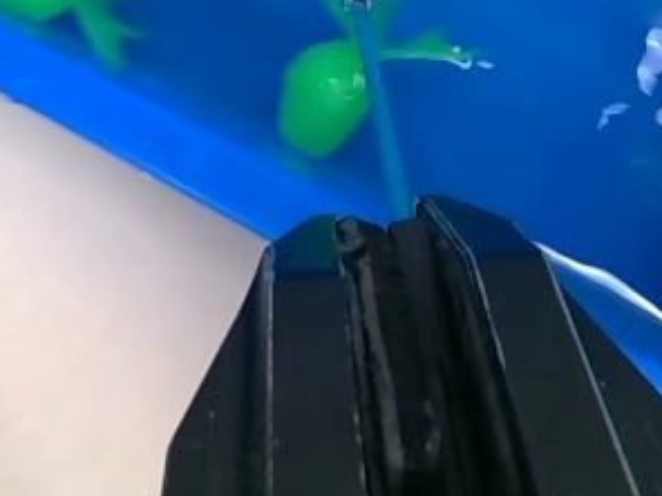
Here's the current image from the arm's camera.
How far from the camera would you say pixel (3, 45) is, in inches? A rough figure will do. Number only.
5

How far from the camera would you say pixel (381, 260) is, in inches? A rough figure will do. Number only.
3

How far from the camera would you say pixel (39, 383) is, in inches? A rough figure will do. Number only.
9

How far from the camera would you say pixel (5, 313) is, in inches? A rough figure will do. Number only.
9

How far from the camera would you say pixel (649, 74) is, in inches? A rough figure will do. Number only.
7

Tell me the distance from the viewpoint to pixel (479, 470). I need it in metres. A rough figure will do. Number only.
0.06

